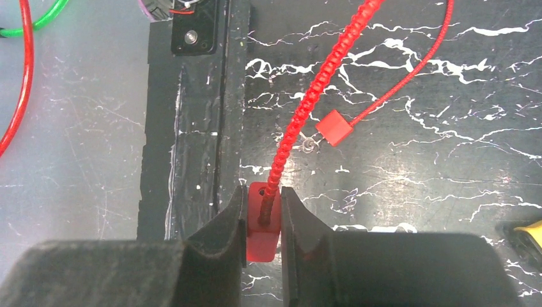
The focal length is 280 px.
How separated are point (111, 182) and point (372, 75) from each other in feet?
1.32

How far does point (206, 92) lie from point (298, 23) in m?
0.15

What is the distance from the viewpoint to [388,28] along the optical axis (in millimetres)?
325

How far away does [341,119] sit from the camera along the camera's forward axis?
316 mm

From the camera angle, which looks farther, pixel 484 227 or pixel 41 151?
pixel 41 151

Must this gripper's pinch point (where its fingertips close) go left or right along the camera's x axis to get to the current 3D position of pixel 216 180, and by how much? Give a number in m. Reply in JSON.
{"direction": "left", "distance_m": 0.074}

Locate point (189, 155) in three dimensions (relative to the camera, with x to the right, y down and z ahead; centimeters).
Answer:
(-11.6, -0.2, 39.1)

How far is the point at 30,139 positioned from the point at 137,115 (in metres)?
0.23

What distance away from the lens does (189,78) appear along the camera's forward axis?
0.40 m

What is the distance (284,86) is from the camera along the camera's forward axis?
0.36m

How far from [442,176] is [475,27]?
0.548 feet

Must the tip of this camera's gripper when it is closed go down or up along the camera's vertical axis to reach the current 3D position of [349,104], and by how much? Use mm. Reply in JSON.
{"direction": "up", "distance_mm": 81}

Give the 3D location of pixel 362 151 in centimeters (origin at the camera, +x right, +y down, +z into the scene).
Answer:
(10.7, -0.5, 32.6)

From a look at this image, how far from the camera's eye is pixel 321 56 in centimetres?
34.6

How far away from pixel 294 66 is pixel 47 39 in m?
0.45

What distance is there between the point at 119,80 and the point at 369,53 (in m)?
0.37

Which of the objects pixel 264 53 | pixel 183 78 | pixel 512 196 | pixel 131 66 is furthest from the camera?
pixel 131 66

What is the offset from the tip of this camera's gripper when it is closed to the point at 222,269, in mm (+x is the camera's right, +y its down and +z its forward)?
(-6, 0, -104)

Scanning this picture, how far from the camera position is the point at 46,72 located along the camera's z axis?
1.566 feet

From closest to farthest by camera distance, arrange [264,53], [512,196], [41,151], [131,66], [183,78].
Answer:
[512,196], [264,53], [183,78], [131,66], [41,151]

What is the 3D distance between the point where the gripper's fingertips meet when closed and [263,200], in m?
0.02

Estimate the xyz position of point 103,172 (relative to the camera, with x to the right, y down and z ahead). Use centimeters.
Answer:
(-26.3, 2.5, 43.0)

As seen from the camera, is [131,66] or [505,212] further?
[131,66]

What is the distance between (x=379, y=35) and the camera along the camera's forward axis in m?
0.33

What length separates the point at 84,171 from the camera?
441 mm

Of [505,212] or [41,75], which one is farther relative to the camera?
[41,75]

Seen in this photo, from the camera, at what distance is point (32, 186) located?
47.1cm
